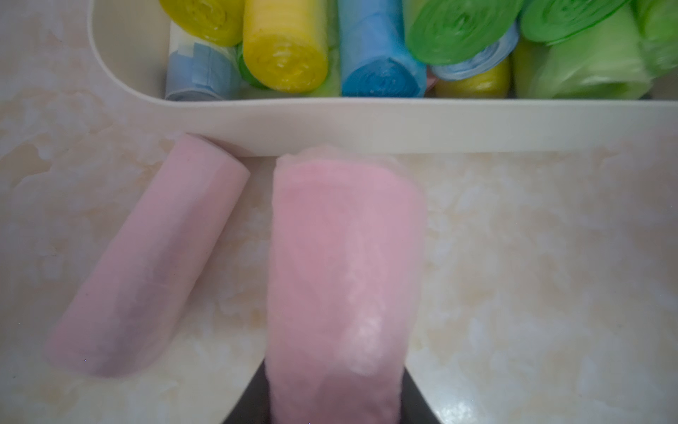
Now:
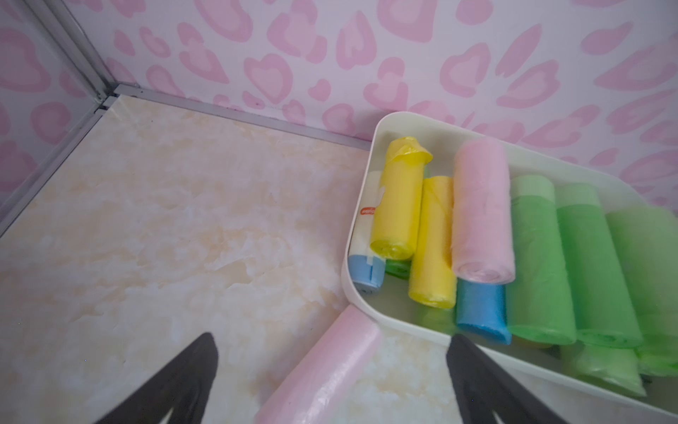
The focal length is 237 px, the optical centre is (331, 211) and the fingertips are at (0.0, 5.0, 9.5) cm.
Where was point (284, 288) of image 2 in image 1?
[105, 159]
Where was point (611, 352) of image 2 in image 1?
[594, 35]
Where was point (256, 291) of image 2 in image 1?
[63, 176]
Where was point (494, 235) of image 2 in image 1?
out of view
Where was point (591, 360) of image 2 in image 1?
[560, 66]
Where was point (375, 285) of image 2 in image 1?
[201, 86]
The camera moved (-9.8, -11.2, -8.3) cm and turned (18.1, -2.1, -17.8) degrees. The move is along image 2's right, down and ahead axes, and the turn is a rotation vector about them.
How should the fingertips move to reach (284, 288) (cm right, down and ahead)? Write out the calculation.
Match in image 1: (105, 159)
Lens distortion: small
With the camera's turn undone = (105, 159) rotated by (-18.1, 2.1, 17.8) degrees = (146, 175)
Shift in x = 146 - 284 = -138 px
Pixels from centre = 146 - 331 = -185 px
Depth = (focal length × move right - pixels from centre × move ahead) / shift = (237 × (-9.8) - (-185) × (-8.3)) / (-138) = (-2322.6 - 1535.5) / (-138) = -3858.1 / (-138) = 28.0 cm
Right of the camera ≈ -5.6 cm
Down from the camera ≈ 8.5 cm
From the fingertips = (right, down, depth) - fingertips = (-5.6, 8.5, 28.0) - (0.0, 5.0, 9.5) = (-5.6, 3.5, 18.5) cm
Would the fingertips close on that exact spot? no
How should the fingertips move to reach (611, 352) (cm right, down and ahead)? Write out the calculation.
Match in image 1: (594, 35)
Lens distortion: small, but non-square pixels can throw off triangulation
Depth by eye ≈ 20.1 cm
Right of the camera ≈ 23.8 cm
Down from the camera ≈ 11.2 cm
From the fingertips = (right, down, depth) - fingertips = (23.8, 11.2, 20.1) - (0.0, 5.0, 9.5) = (23.8, 6.2, 10.6) cm
Would the fingertips close on that exact spot? no
